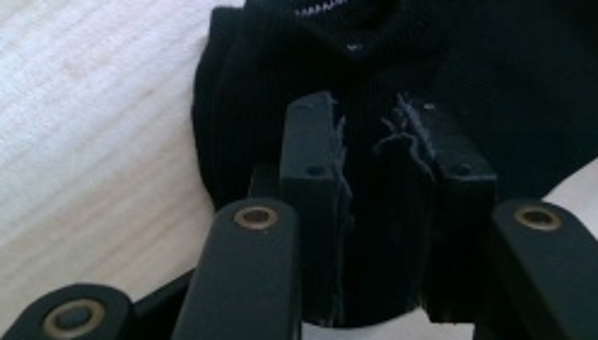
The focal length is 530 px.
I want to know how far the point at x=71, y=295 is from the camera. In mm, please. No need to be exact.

About 64 millimetres

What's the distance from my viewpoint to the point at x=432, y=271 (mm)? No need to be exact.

About 81 millimetres

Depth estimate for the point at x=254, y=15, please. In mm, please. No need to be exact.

About 99 millimetres

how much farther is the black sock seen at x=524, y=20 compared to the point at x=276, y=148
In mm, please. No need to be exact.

About 25 millimetres

